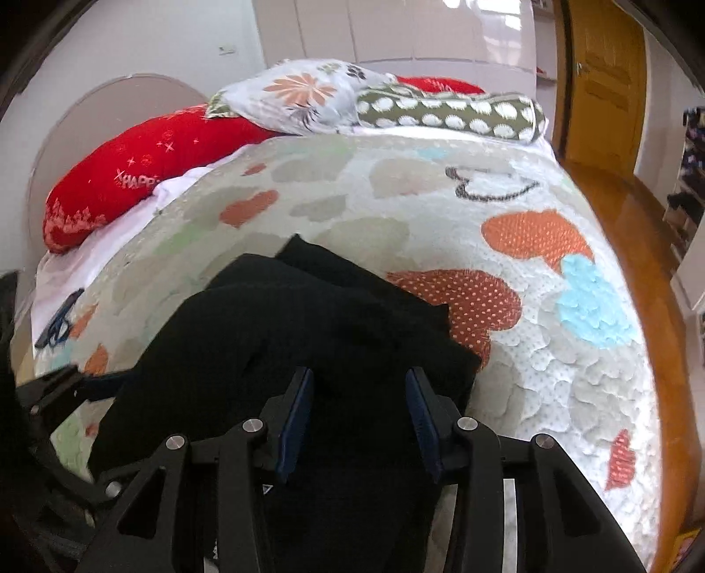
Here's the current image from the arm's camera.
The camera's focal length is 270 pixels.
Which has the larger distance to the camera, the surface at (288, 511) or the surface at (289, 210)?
the surface at (289, 210)

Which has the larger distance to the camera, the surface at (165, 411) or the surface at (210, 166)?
the surface at (210, 166)

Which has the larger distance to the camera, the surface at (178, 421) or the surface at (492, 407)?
the surface at (492, 407)

